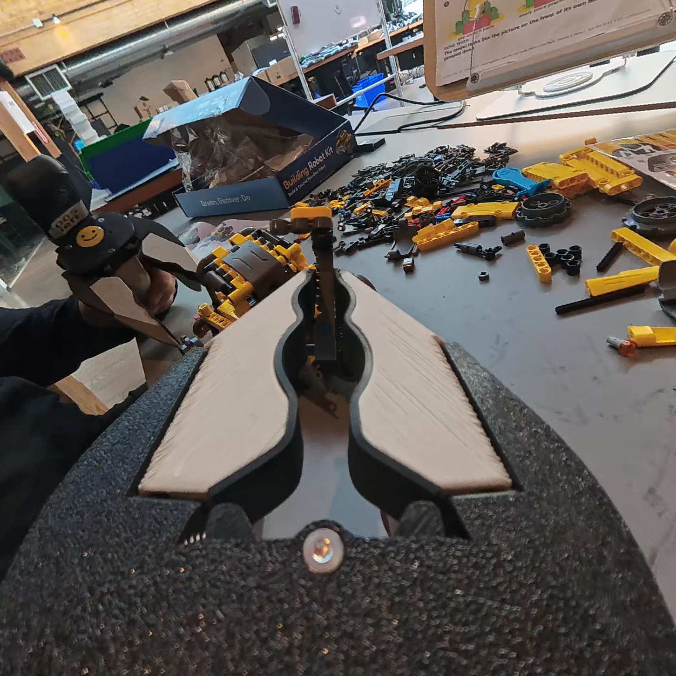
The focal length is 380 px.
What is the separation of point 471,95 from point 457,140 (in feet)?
0.202

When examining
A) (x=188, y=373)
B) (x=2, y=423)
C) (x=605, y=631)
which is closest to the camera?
(x=605, y=631)

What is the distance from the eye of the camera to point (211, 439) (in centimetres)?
7.2

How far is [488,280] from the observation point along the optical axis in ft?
0.917

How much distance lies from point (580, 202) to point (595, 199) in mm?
11

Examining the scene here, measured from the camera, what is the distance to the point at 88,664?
44 millimetres

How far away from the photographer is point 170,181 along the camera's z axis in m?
0.910

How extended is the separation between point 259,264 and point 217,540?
19.6cm

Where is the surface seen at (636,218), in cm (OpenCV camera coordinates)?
(19.9, -8.2, 25.3)

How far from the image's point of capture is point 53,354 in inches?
16.88

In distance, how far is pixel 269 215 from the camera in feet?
1.976

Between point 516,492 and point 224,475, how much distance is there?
0.050 meters

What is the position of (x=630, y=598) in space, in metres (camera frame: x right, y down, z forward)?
(0.039, 0.035, 0.055)

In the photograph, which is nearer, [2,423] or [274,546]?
[274,546]

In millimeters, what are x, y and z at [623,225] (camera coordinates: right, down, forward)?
(205, -85, 274)

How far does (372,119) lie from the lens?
0.924 meters

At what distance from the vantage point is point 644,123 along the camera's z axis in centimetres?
38.0

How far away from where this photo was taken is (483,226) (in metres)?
0.336

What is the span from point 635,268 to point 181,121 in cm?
64.9

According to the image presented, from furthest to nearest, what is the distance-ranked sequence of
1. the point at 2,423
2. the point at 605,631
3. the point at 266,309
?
the point at 2,423 > the point at 266,309 > the point at 605,631

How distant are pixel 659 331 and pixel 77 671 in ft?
0.806

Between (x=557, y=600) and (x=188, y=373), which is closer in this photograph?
(x=557, y=600)
